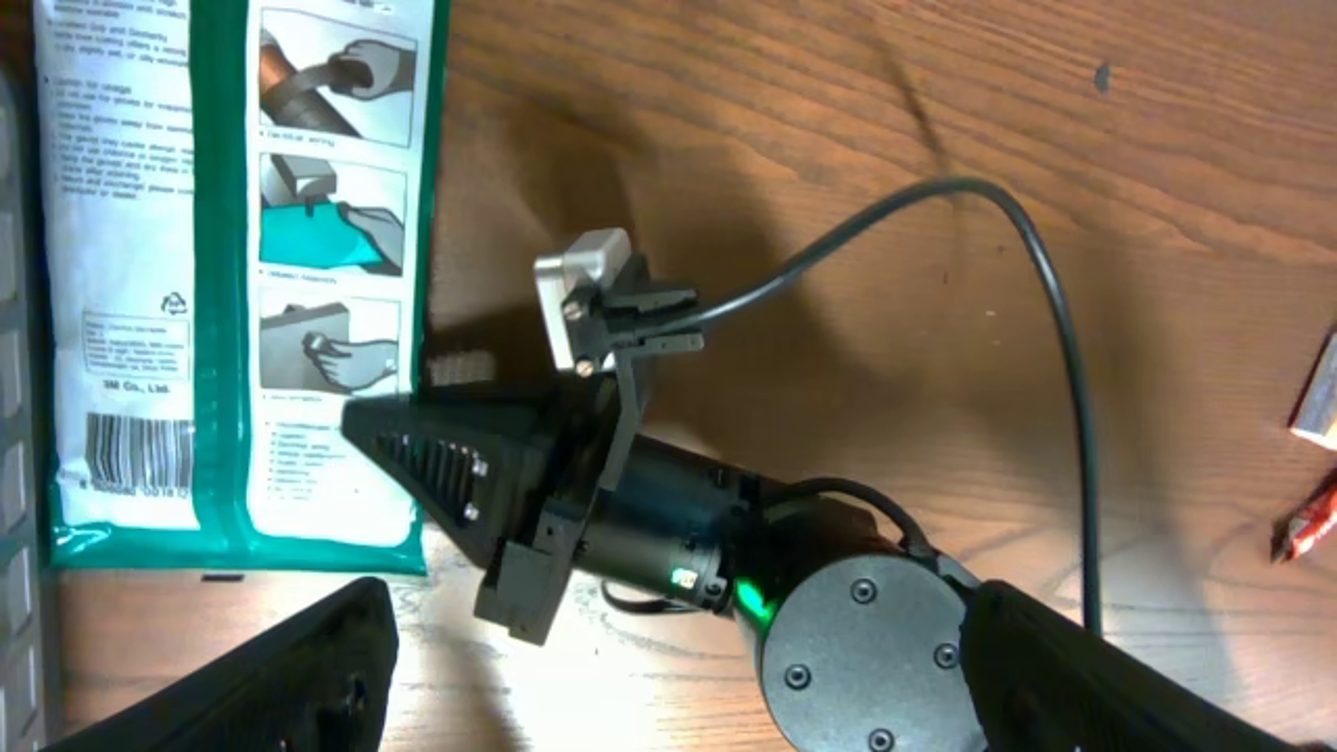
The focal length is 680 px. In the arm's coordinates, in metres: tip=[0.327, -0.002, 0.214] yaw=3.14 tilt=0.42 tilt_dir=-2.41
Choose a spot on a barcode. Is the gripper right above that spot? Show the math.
Barcode: pixel (141, 450)
Spot straight below the gripper: (514, 366)
Offset right in the picture: about -0.145 m
Offset up in the picture: about -0.025 m
Picture right, in the arm's axes = (cos(yaw), sin(yaw)) = (cos(3.14), sin(3.14)) = (-1.000, 0.002)
Picture up, in the arm's axes = (-sin(yaw), cos(yaw)) = (-0.002, -1.000)
Move = offset right * picture right + offset up * picture up = -0.145 * (-1.000, 0.002) + (-0.025) * (-0.002, -1.000) = (0.145, 0.025) m
New position = tip + move = (0.327, -0.002) + (0.145, 0.025) = (0.472, 0.023) m
Distance to move = sqrt(0.145^2 + 0.025^2) = 0.147 m
Lined up (within 0.02 m)? 0.147 >= 0.02, so no
